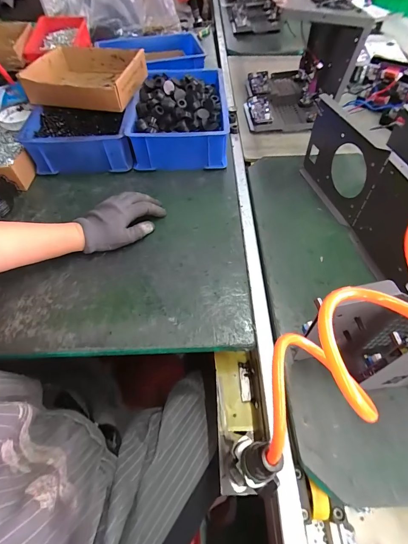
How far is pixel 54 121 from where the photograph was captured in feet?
2.007

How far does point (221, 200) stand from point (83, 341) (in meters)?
0.334

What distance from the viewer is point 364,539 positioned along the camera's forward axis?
340 millimetres

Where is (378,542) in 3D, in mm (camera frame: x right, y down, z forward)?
(199, 307, 337)

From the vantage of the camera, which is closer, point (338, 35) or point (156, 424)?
point (156, 424)

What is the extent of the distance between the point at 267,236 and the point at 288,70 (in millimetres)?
641

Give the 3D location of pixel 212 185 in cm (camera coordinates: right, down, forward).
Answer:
(1.9, -17.4, 57.6)

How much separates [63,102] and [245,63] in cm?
61.8

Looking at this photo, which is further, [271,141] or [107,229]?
[271,141]

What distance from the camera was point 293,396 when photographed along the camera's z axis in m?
0.353

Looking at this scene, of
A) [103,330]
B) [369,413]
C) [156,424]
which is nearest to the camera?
[369,413]

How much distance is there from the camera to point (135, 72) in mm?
567

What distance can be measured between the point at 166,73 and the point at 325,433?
790 mm

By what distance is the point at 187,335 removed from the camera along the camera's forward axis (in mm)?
404

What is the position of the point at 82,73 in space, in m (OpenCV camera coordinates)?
(-0.283, -0.466, 0.672)

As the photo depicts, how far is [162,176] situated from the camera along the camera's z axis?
0.596 metres

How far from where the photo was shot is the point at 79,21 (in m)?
0.769

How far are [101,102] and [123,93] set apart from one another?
4.7 cm

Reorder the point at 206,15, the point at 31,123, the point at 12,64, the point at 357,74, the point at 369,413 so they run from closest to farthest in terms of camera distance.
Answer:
1. the point at 369,413
2. the point at 31,123
3. the point at 12,64
4. the point at 357,74
5. the point at 206,15

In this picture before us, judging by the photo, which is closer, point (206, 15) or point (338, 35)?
point (338, 35)

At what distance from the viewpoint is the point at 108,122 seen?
0.615 metres

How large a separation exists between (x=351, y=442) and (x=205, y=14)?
2.141m

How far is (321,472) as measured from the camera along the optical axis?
0.309m
